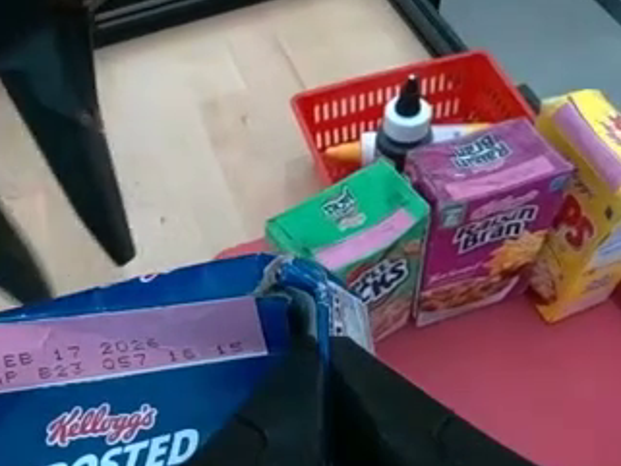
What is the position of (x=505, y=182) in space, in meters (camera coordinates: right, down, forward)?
(0.094, -0.024, 0.316)

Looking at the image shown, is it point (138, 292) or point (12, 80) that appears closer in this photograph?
point (138, 292)

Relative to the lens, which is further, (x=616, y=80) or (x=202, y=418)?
(x=616, y=80)

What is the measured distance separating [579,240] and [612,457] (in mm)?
122

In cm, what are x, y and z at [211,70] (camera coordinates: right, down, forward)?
(-8.9, -14.5, 56.1)

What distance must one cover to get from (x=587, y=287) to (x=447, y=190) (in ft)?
0.402

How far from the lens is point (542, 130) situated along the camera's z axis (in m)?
0.344

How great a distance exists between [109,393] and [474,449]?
0.065 meters

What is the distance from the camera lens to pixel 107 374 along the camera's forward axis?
0.349 ft

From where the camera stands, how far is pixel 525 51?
1.794 meters

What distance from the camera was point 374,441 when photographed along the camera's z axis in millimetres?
73

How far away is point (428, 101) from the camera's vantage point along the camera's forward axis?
1.598 ft

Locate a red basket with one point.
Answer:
(418, 97)

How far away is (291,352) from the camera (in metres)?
0.097

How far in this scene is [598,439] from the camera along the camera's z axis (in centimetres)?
36.2

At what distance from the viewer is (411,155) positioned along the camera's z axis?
33.3cm

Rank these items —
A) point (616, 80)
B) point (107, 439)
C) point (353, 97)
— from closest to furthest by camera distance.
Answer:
point (107, 439) → point (353, 97) → point (616, 80)

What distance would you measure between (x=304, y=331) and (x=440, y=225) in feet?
0.737
